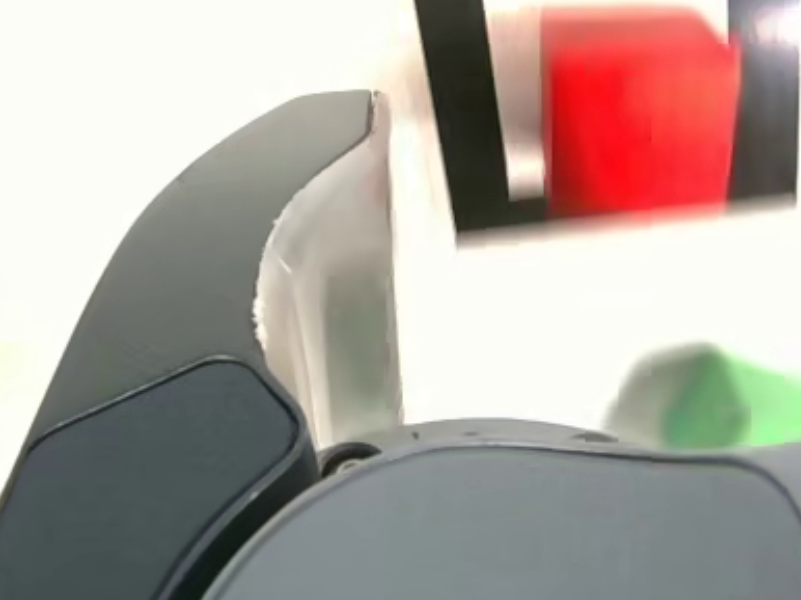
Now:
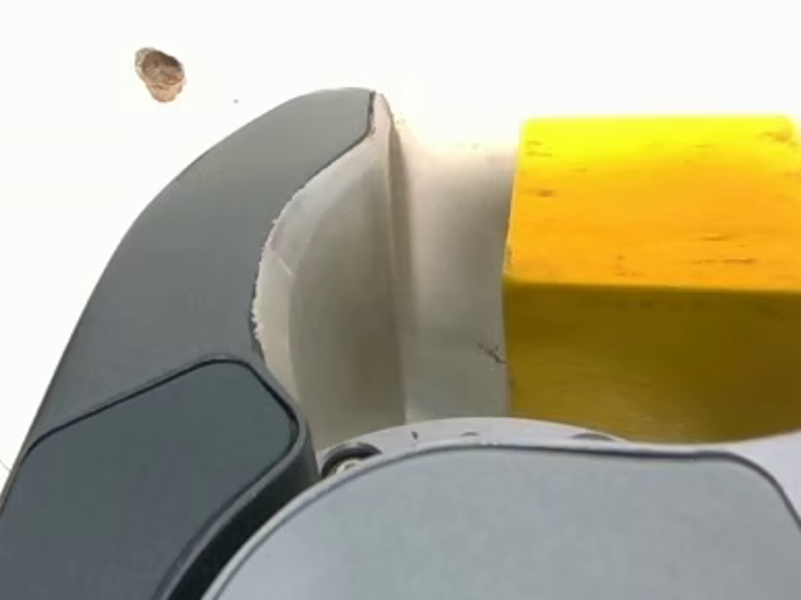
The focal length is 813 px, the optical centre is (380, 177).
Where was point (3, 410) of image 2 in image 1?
out of view
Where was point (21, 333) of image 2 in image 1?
out of view
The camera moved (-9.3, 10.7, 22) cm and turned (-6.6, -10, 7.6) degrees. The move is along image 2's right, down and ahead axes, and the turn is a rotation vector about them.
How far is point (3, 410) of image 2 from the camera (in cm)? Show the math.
In image 1: out of view, so can't triangulate
Depth by eye ~ 21.6 cm
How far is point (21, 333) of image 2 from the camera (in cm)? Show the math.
In image 1: out of view, so can't triangulate
Depth by eye ~ 19.5 cm
